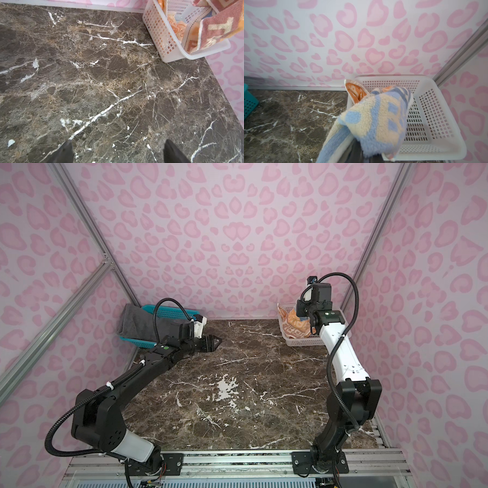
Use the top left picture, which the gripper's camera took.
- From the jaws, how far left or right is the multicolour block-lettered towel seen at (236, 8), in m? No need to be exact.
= right by 0.21
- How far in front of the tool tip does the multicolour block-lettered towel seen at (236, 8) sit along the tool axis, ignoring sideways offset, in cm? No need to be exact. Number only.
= 19
